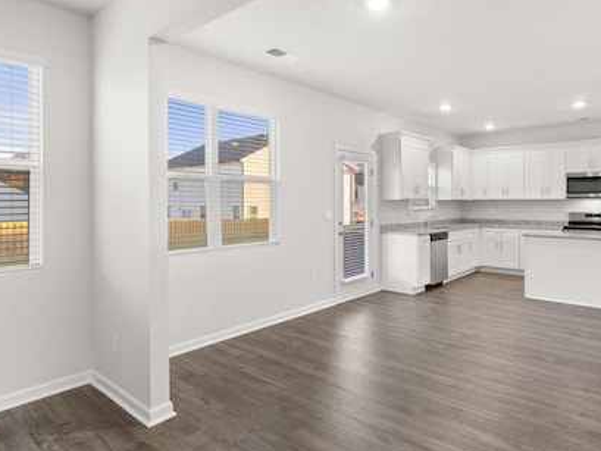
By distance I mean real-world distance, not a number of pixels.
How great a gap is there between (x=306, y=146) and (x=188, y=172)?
1617mm

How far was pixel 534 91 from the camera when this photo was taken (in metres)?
5.06

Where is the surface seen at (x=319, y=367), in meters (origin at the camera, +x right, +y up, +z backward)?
(0.17, -1.19, -3.57)

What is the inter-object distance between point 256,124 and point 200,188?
1.00 metres

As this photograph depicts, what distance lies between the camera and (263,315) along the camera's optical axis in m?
4.72

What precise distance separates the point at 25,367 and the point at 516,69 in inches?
201

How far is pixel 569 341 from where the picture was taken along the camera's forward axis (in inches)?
158

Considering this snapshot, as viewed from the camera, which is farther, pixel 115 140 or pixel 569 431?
pixel 115 140

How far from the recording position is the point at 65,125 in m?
3.23

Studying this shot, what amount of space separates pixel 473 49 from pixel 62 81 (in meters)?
3.46

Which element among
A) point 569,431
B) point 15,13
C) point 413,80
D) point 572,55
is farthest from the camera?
point 413,80

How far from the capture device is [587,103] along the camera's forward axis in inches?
220

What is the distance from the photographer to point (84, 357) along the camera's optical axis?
343cm

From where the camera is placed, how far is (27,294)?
3135 millimetres

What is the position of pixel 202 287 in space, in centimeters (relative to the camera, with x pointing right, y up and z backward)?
(-93, -58, -413)

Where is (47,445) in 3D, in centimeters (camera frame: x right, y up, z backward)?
(-145, -127, -262)

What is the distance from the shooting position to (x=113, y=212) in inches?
123

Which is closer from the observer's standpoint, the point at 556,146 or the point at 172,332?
the point at 172,332

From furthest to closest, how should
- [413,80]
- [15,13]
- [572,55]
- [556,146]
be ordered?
[556,146]
[413,80]
[572,55]
[15,13]

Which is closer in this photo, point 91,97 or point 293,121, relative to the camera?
point 91,97

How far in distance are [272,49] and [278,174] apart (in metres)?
1.38

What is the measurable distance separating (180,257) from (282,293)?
1410 millimetres

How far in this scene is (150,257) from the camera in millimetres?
2770
